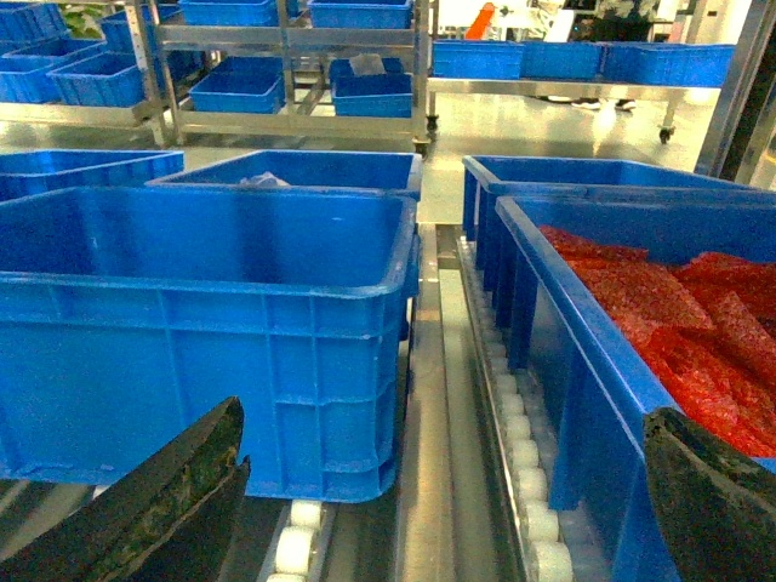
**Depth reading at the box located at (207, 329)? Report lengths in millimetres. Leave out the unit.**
296

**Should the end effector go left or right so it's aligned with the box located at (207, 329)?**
left

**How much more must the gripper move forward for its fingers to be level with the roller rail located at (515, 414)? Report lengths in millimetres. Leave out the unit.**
280

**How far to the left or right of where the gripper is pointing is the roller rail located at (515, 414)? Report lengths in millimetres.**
right by 103

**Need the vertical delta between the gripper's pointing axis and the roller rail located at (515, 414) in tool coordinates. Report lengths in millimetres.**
down by 263

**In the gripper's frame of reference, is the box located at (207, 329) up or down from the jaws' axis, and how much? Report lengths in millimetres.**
down by 93

